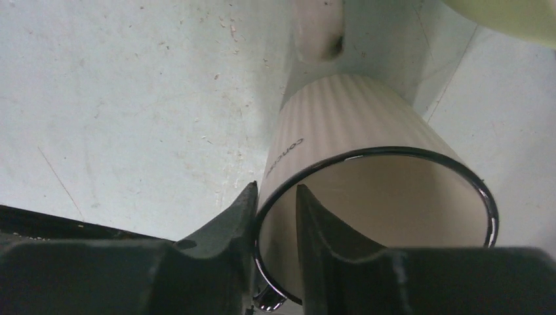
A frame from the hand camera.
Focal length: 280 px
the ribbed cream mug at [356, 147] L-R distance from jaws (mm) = 25 right
